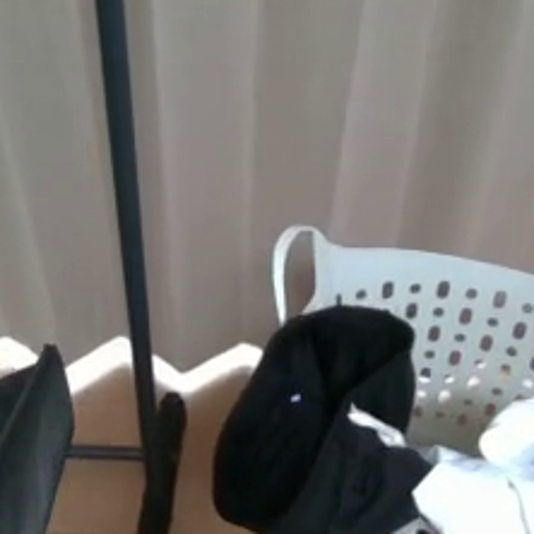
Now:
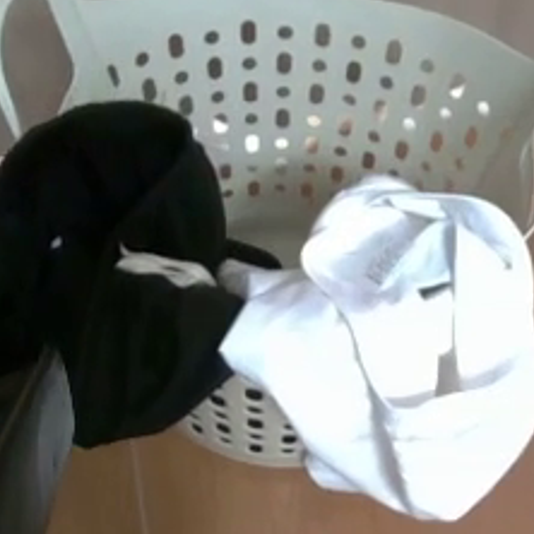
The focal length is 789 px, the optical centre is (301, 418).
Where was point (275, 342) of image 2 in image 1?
[457, 495]
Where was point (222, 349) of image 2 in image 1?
[414, 493]
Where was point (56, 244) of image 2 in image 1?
[295, 398]
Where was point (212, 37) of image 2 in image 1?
[415, 288]
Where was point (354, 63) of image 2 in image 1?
[521, 324]
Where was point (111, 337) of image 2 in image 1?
[336, 466]
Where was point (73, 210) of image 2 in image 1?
[309, 379]
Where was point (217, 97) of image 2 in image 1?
hidden
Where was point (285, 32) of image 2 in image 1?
[471, 293]
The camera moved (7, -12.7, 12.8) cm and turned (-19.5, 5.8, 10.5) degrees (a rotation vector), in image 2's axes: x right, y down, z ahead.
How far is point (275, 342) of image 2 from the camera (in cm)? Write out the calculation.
In image 1: (457, 495)
Lens distortion: small
With the camera's turn undone = (457, 495) rotated by (19.5, -5.8, -10.5) degrees = (365, 201)
Disparity in y = 201 - 342 = -141 px
Pixels from centre = 201 - 418 = -217 px
Depth = (focal length * move down - pixels from centre * move ahead) / disparity = (789 * (-12.7) - (-217) * 12.8) / (-141) = (-10020.3 - (-2777.6)) / (-141) = -7242.7 / (-141) = 51.4 cm
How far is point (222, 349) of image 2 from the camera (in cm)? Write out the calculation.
In image 1: (414, 493)
Lens distortion: small
With the camera's turn undone = (414, 493) rotated by (19.5, -5.8, -10.5) degrees = (322, 207)
Disparity in y = 207 - 349 = -142 px
Pixels from centre = 207 - 418 = -211 px
Depth = (focal length * move down - pixels from centre * move ahead) / disparity = (789 * (-12.7) - (-211) * 12.8) / (-142) = (-10020.3 - (-2700.8)) / (-142) = -7319.5 / (-142) = 51.5 cm
